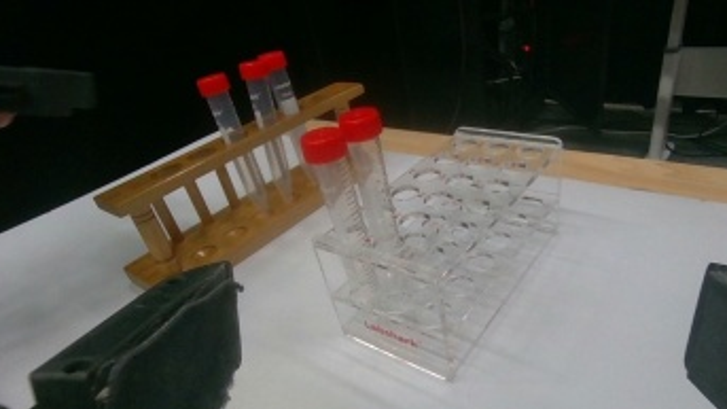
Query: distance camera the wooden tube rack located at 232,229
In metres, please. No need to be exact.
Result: 0.39 m
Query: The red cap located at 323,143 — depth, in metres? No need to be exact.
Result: 0.21 m
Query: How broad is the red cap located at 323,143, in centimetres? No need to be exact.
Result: 2 cm
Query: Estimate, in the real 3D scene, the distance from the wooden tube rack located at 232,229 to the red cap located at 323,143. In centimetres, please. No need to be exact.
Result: 21 cm
